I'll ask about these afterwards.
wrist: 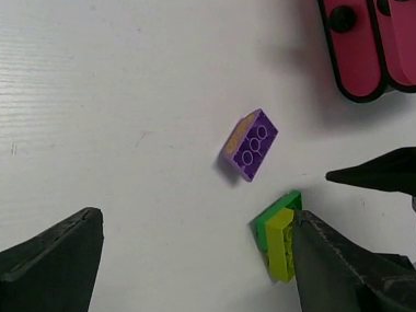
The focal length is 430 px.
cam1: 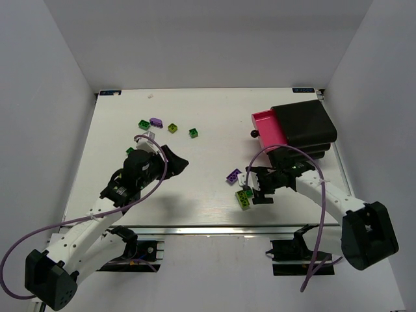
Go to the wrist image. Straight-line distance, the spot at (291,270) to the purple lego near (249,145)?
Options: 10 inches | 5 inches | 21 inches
5 inches
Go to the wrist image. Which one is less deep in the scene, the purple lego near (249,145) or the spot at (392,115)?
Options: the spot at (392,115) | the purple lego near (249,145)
the purple lego near (249,145)
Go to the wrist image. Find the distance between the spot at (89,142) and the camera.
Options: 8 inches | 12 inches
12 inches
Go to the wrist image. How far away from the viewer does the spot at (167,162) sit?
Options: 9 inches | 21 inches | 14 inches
14 inches
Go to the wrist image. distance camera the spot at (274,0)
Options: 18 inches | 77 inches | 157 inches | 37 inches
18 inches
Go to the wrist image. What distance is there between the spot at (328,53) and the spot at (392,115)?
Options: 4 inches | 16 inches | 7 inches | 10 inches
7 inches
